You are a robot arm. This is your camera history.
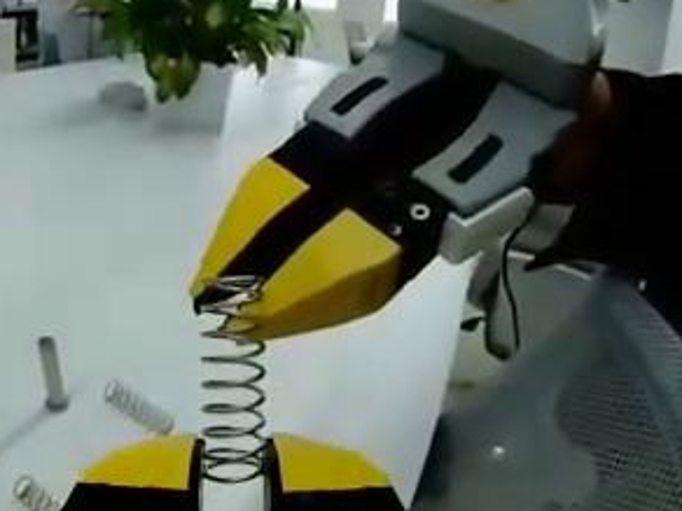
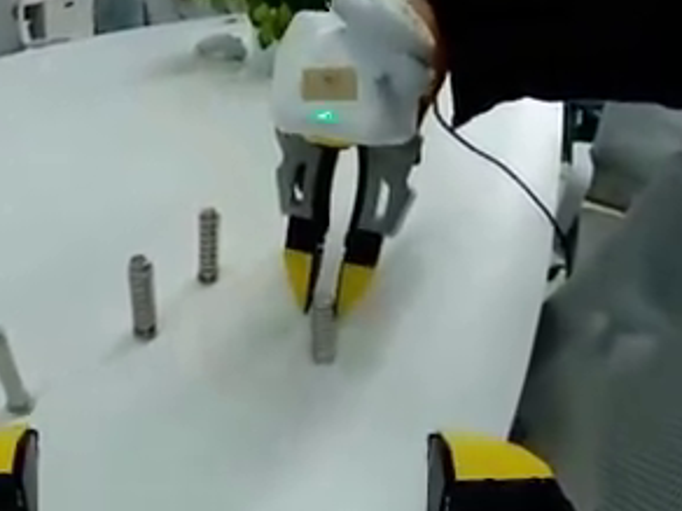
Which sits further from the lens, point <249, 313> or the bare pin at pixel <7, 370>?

point <249, 313>

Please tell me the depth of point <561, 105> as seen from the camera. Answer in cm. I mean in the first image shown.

about 15.5 cm

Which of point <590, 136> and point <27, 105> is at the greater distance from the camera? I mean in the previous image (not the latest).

point <27, 105>

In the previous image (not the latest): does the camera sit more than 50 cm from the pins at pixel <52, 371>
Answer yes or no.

no

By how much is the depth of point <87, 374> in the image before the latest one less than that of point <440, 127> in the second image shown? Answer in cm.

43.3 cm

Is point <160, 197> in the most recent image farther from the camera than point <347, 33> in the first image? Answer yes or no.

no

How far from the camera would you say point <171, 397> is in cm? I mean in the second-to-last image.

about 31.7 cm

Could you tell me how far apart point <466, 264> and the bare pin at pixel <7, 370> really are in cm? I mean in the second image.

about 35.7 cm

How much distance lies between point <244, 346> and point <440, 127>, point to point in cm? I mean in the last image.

about 55.2 cm

